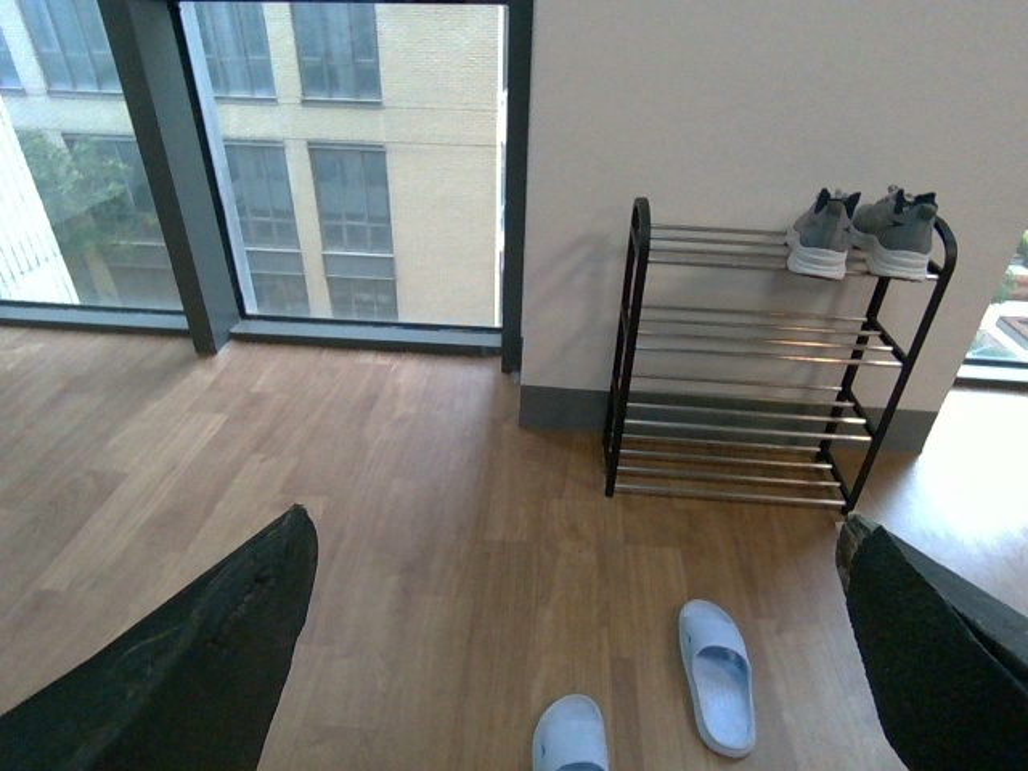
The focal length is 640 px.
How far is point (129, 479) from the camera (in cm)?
125.8
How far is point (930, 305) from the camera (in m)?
0.948
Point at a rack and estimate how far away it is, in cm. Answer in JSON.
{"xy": [805, 413], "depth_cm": 127.3}
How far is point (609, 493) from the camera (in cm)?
118.6
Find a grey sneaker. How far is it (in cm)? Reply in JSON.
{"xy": [819, 236], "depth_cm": 94.0}
